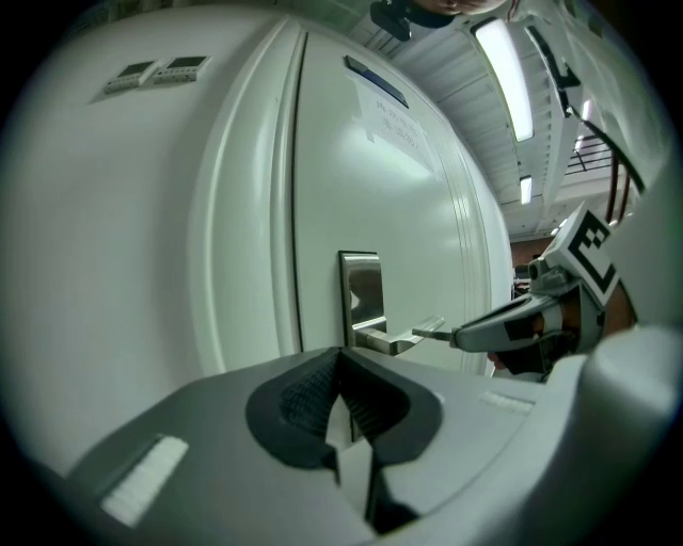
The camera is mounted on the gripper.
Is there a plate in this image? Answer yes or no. Yes
